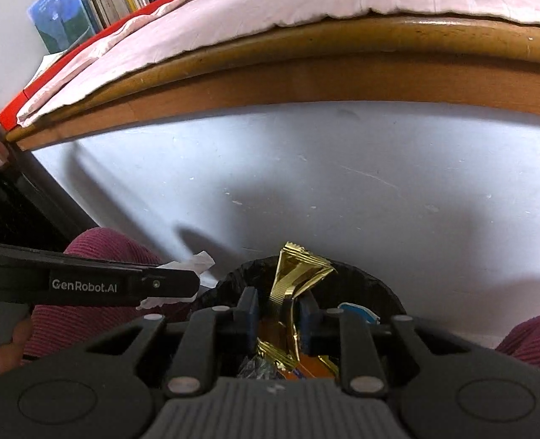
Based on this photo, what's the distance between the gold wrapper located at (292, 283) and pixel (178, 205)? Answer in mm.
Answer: 414 millimetres
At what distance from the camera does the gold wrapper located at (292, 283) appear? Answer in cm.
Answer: 14.1 centimetres
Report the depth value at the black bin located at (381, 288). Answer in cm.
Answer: 31.9 centimetres
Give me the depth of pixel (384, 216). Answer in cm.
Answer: 33.0 centimetres
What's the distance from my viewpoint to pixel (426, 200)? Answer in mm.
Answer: 285 millimetres
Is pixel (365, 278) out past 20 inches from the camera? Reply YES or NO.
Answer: NO
